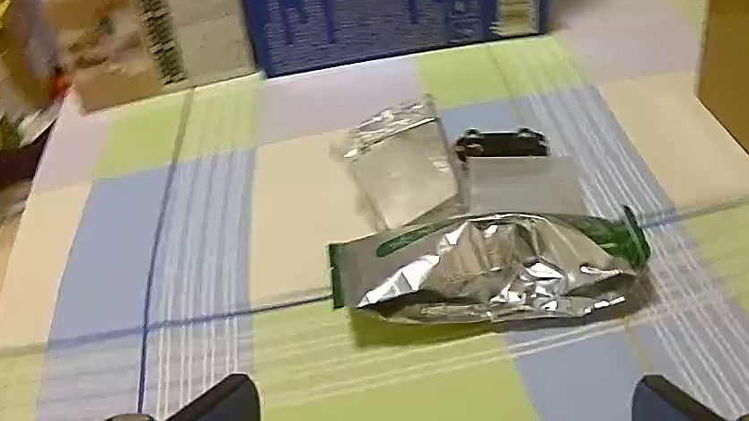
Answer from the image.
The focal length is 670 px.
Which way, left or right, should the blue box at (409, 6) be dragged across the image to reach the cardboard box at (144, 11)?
Left
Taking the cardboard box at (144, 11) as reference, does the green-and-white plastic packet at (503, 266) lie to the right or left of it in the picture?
Right
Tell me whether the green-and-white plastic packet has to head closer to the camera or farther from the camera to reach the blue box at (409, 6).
Farther
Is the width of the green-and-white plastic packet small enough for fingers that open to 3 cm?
No
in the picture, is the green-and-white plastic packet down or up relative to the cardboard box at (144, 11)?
Down
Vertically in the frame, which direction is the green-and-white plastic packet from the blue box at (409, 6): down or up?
Down
